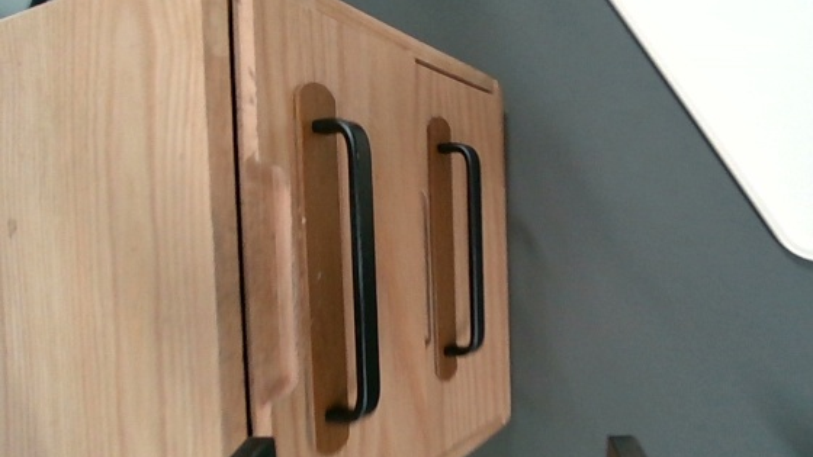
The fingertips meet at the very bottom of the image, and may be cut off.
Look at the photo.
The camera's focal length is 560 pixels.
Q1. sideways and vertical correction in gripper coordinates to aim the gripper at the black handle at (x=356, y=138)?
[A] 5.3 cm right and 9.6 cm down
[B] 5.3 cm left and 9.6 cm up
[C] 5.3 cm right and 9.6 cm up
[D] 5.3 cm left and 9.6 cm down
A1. [B] 5.3 cm left and 9.6 cm up

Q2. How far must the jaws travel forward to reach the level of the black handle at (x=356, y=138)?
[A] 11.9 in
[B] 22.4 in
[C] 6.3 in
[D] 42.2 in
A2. [C] 6.3 in

